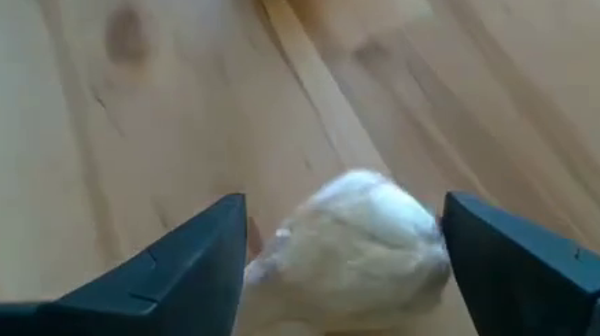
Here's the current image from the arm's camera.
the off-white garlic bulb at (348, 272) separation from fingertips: 1.6 centimeters
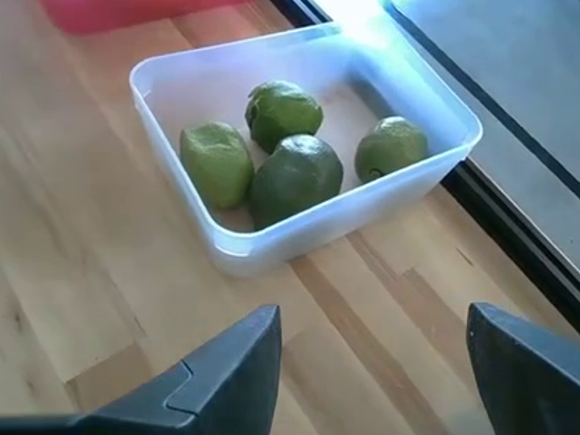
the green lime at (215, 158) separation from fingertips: 18.4 centimeters
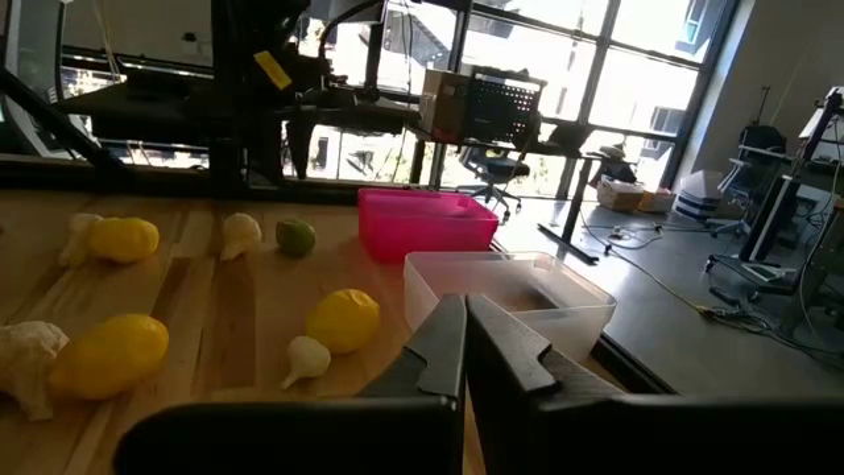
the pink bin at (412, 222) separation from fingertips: 44.4 centimeters
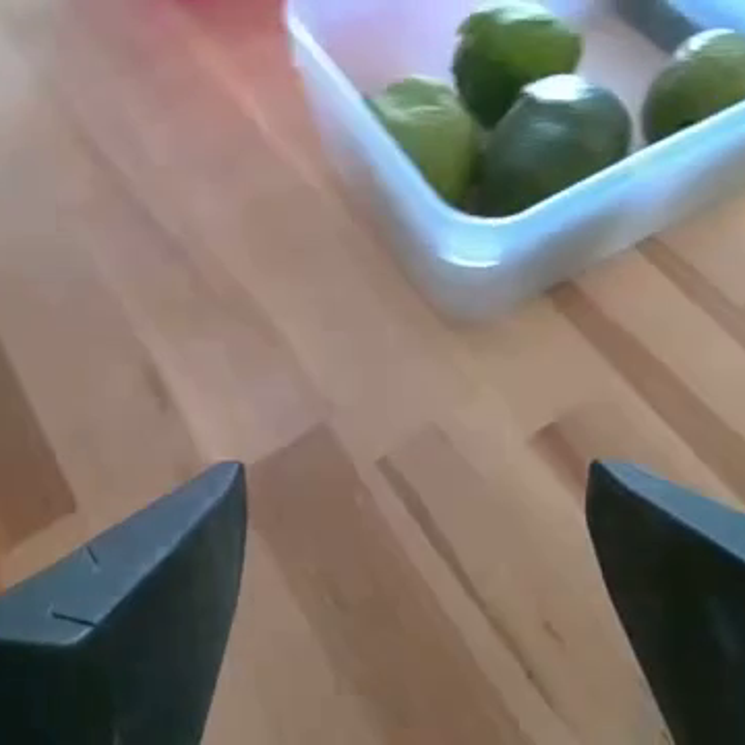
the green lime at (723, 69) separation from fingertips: 22.7 centimeters
